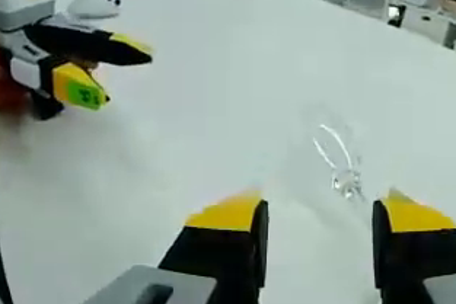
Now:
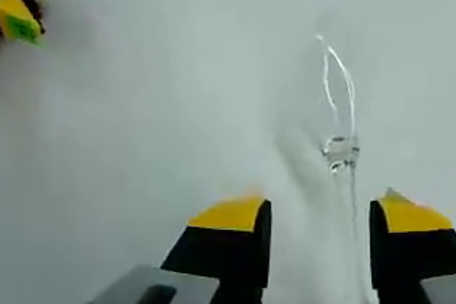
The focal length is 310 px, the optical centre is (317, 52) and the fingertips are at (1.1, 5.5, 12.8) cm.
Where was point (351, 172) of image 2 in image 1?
[359, 196]
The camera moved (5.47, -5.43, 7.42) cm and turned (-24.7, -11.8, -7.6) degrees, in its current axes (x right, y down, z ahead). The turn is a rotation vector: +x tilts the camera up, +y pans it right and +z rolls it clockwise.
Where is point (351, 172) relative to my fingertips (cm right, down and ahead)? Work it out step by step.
In image 1: (359, 196)
Lens distortion: too large to triangulate
Depth by eye ≈ 18.8 cm
Right of the camera ≈ 2.2 cm
Down from the camera ≈ 7.7 cm
From the fingertips = (right, down, depth) - fingertips = (2.2, 7.7, 18.8) - (1.1, 5.5, 12.8) = (1.1, 2.2, 6.0) cm
Between the fingers? no
